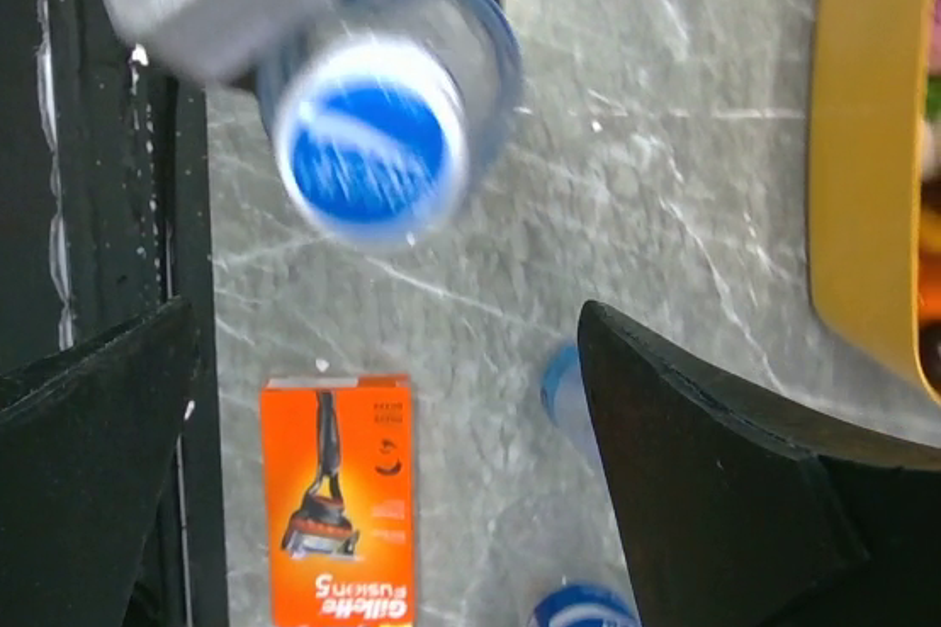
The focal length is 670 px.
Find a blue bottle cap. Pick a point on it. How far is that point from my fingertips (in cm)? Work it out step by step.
Where the fingertips would meet: pixel (386, 317), depth ~ 14.9 cm
Blue bottle cap: pixel (369, 128), depth ~ 10.2 cm
Ahead = object depth - fingertip depth = 10.2 - 14.9 = -4.7 cm
Right of the fingertips ~ -0.1 cm
Down from the fingertips ~ -3.5 cm
Straight-line distance = sqrt(ahead**2 + right**2 + down**2) = sqrt((-4.7)**2 + (-0.1)**2 + (-3.5)**2) = 5.9 cm
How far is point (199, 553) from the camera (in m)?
0.48
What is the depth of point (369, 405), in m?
0.44
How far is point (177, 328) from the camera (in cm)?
13.6
